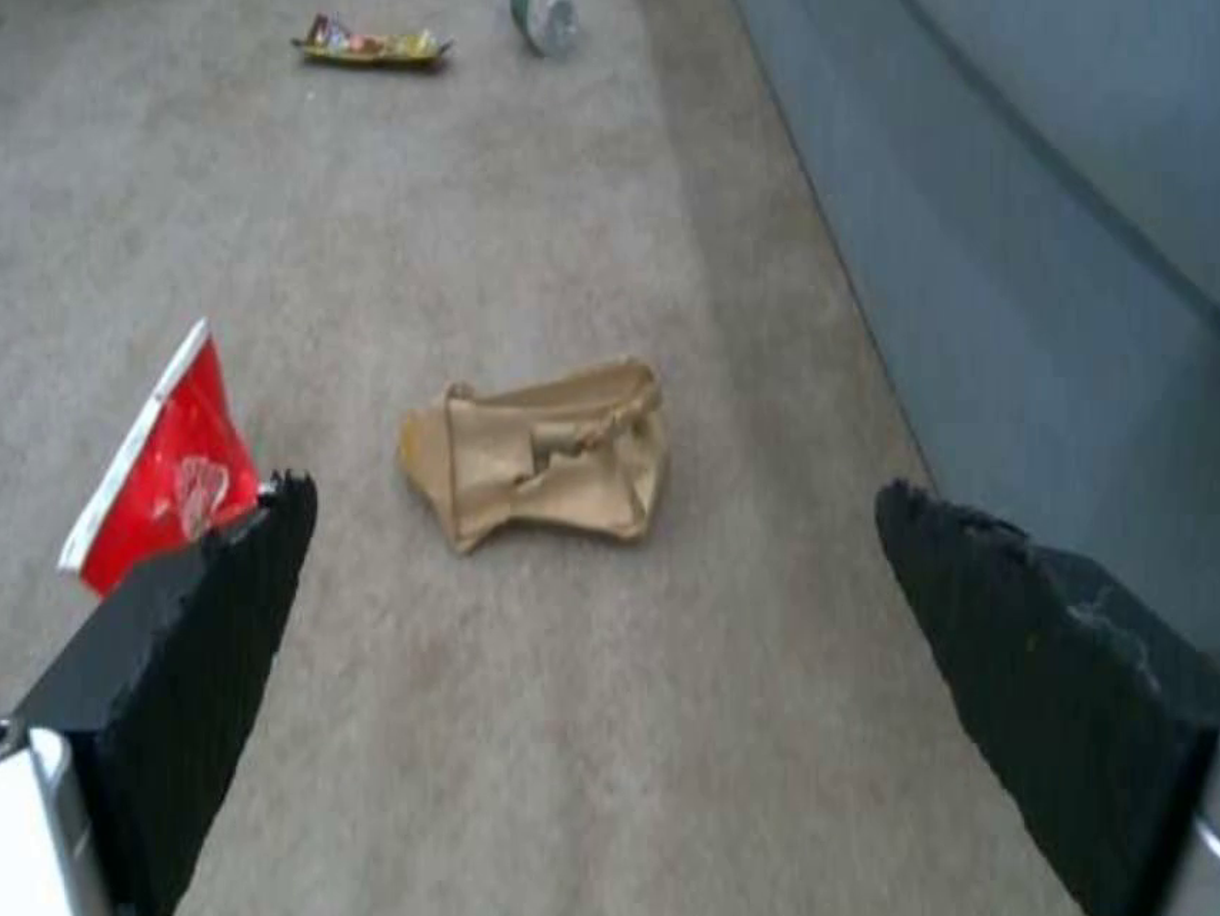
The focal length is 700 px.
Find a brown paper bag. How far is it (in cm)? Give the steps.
Position in the image: (570, 450)
Endpoints: (412, 481), (667, 443)
Apparent size = sqrt((667 - 412)^2 + (481 - 443)^2) = 258 px
Real size: about 16.3 cm
Distance = focal length * real size / apparent size = 700 * 16.3 / 258 = 44.2 cm
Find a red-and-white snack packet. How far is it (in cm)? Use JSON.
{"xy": [180, 479], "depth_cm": 42.4}
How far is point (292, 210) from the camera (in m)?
0.70
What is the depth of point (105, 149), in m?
0.80
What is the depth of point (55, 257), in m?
0.68
